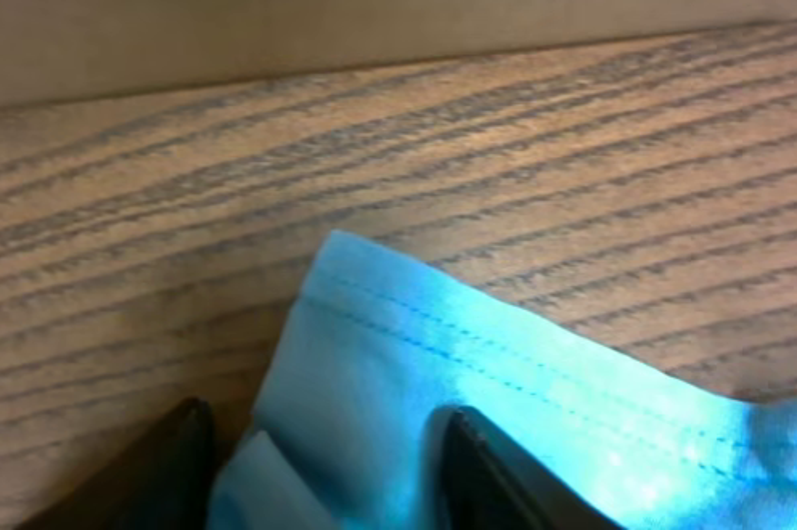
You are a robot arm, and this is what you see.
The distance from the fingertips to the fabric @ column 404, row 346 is 21 millimetres.
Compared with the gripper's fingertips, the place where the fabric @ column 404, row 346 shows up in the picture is higher.
